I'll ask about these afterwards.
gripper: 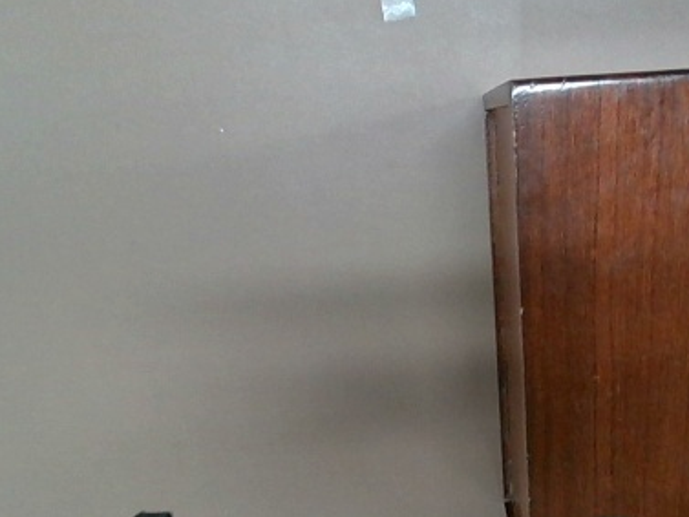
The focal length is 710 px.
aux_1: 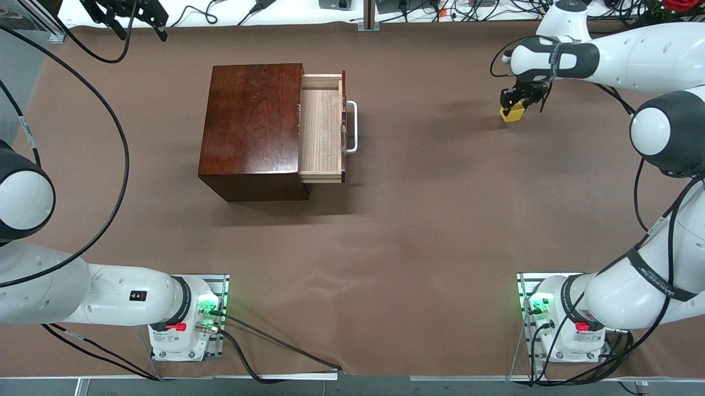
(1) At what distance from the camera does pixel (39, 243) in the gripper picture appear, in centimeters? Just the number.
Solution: 59.5
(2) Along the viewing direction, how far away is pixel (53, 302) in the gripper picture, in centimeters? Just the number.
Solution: 60.3
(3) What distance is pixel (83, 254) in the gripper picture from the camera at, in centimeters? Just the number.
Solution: 59.2
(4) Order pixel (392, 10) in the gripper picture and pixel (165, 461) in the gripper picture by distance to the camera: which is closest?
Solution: pixel (392, 10) in the gripper picture
